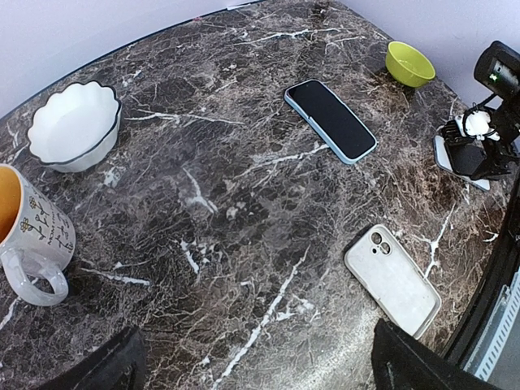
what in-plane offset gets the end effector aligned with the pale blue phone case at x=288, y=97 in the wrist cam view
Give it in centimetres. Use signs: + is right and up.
(4.7, 6.0)
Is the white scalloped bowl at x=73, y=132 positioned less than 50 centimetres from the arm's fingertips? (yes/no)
Yes.
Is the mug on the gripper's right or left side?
left
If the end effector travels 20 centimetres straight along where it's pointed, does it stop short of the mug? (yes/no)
No.
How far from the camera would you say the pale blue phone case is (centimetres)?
39.9
